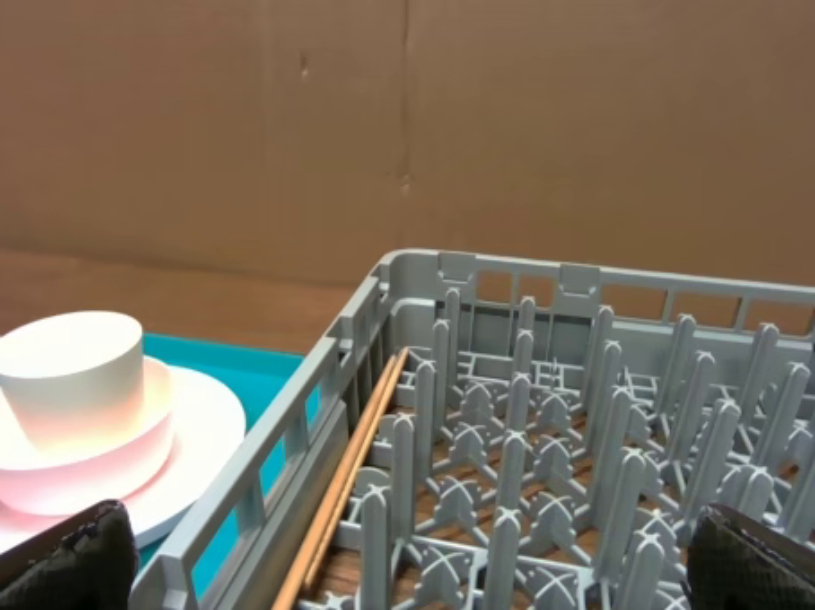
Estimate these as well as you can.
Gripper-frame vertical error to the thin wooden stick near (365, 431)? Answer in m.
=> down by 0.138
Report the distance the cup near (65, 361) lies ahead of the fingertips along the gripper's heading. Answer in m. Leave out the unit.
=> 0.205
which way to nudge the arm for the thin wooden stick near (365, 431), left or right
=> left
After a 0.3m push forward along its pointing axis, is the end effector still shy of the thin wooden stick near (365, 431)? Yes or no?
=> no
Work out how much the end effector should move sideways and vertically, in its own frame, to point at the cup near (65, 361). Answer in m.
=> left by 0.189; down by 0.080
